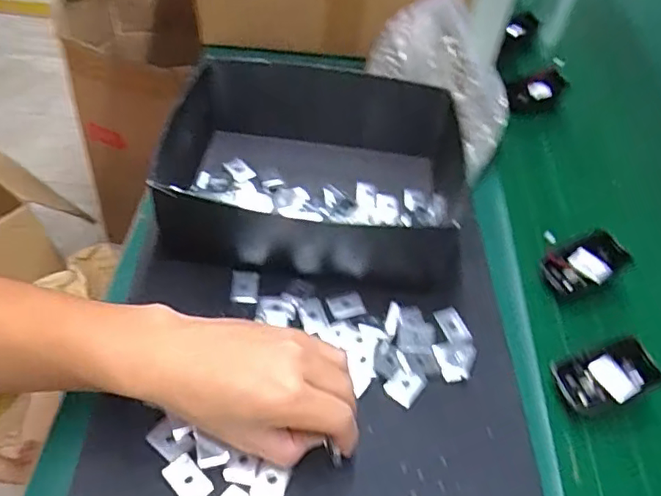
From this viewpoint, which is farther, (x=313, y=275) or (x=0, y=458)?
(x=0, y=458)

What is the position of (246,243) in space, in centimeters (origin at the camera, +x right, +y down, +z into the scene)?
(-6.6, -0.4, 44.4)

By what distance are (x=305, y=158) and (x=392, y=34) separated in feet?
0.543

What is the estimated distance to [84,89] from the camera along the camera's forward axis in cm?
115.7

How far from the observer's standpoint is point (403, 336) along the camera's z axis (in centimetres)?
43.4

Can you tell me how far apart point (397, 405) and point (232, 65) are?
343 millimetres

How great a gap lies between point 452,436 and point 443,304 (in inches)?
4.24

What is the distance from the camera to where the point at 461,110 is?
54.7 cm

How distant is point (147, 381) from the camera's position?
0.327 m

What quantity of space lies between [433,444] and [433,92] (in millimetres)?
321

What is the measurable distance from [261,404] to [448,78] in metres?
0.404

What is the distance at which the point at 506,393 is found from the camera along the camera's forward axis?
416mm

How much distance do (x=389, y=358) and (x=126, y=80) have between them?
908mm

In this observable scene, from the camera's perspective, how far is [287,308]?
0.453 metres

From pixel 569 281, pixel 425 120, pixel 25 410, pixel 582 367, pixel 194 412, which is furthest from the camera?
pixel 25 410

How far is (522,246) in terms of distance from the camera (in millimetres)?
549

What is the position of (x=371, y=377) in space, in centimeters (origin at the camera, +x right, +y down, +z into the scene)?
(3.0, 9.5, 41.6)

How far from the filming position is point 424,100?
1.796ft

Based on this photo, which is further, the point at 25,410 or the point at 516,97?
the point at 25,410

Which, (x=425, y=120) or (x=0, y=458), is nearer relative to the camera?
(x=425, y=120)

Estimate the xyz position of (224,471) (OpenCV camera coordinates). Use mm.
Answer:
(-68, 143, 363)

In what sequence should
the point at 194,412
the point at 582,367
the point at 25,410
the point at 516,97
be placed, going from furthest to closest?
the point at 25,410
the point at 516,97
the point at 582,367
the point at 194,412

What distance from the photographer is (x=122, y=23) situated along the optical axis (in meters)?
1.386
